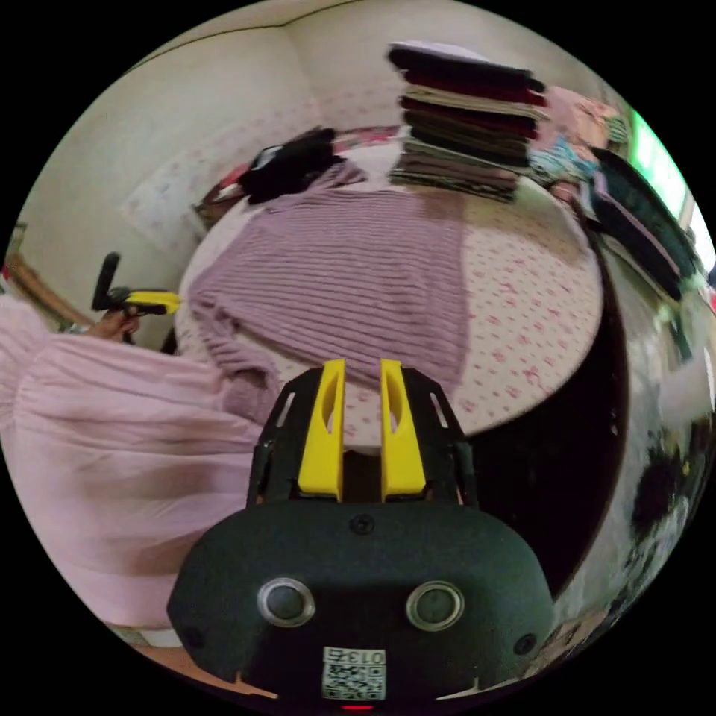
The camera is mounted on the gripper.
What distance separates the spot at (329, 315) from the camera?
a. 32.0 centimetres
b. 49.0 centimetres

a

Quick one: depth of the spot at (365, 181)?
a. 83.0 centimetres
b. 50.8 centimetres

b

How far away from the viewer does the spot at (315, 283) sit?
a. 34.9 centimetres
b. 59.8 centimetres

a

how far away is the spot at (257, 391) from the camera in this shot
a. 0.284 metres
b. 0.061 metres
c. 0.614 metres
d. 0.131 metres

a

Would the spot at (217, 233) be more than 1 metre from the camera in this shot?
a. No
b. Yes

a

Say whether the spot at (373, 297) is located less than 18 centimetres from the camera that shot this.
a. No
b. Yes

a

